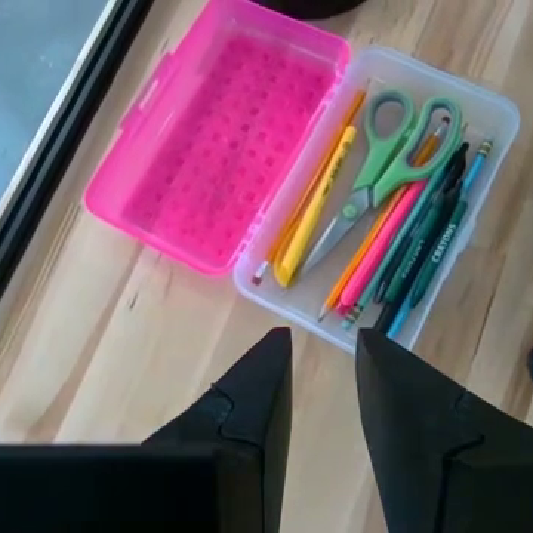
Operator: In the camera's view, which way, right or left, should the green-handled scissors seen at column 387, row 172 be pushed to move it toward the gripper?
Robot: left
Operator: With x increasing to the right across the image, is the x-coordinate of the green-handled scissors seen at column 387, row 172 greater than that of the orange pencil seen at column 285, row 236?
Robot: yes
